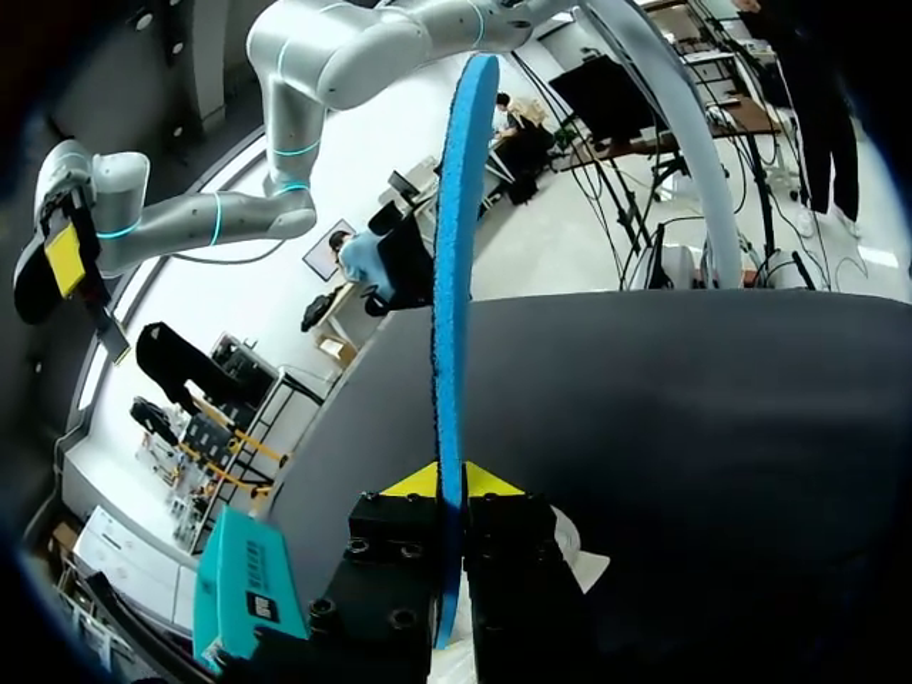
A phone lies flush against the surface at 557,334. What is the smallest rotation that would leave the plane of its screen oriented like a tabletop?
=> 0 deg
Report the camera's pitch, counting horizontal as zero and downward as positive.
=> 28 deg
